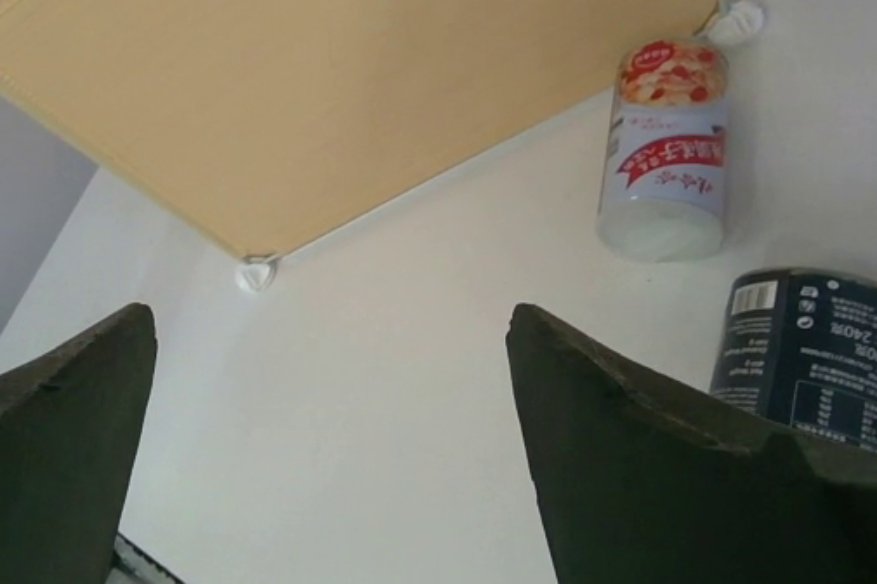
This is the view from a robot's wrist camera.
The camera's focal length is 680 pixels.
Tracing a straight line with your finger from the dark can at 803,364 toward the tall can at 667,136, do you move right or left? left
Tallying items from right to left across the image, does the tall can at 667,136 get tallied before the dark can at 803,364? no
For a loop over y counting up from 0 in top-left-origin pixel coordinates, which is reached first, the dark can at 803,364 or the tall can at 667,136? the tall can
